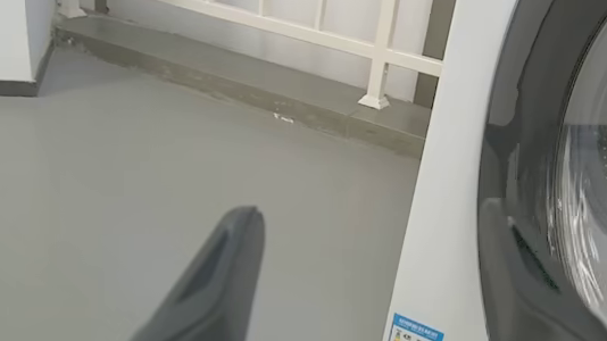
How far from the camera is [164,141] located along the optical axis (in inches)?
49.76

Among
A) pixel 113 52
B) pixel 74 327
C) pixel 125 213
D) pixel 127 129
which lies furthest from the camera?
pixel 113 52

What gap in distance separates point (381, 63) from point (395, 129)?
15.8 centimetres

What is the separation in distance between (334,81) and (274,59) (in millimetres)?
183

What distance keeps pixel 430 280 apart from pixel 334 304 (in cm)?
27.0

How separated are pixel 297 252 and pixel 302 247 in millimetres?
17

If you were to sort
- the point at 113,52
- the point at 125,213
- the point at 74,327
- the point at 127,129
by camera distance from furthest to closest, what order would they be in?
the point at 113,52 > the point at 127,129 > the point at 125,213 > the point at 74,327

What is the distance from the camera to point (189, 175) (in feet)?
3.763

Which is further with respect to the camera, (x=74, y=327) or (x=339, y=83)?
(x=339, y=83)

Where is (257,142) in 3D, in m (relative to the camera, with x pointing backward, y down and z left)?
(-1.302, -0.065, 0.101)

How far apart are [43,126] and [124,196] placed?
338mm

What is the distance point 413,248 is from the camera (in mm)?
600

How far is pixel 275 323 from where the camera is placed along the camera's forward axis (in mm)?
808

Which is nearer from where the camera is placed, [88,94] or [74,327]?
[74,327]

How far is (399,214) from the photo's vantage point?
109.2 cm

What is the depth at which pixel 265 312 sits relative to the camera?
32.52 inches

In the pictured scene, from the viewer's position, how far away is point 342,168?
1241mm

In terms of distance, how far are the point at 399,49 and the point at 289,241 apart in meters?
0.549

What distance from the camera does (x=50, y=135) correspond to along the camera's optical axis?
1229mm

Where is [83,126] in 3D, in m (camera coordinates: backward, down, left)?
(-1.283, -0.097, 0.466)

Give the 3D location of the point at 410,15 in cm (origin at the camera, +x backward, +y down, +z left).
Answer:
(-124.2, -35.2, -24.1)

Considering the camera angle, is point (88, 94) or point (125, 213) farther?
point (88, 94)

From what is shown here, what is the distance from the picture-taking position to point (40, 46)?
142.1 centimetres
